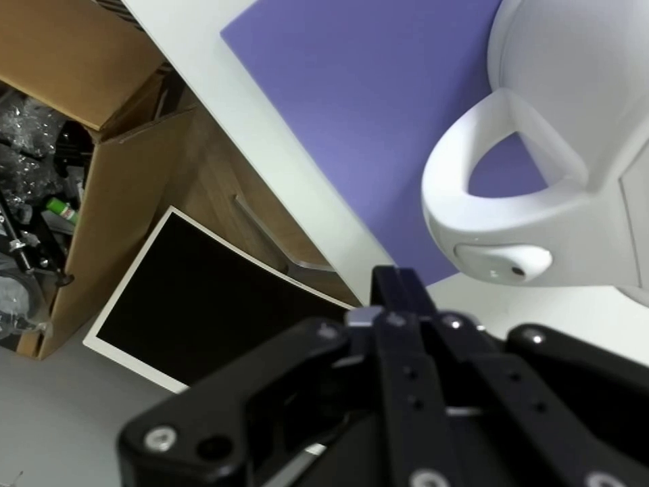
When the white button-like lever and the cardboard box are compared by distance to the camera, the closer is the white button-like lever.
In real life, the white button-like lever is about 3.5 centimetres long.
